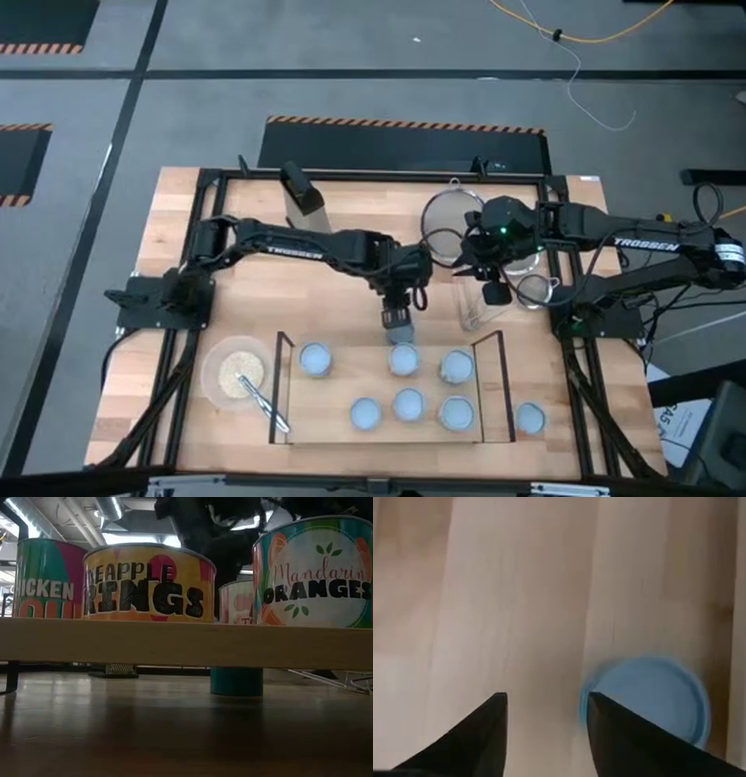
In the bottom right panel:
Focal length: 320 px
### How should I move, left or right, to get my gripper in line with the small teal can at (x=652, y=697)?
Right

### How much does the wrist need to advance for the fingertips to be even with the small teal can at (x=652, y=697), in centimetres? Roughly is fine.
Roughly 6 cm

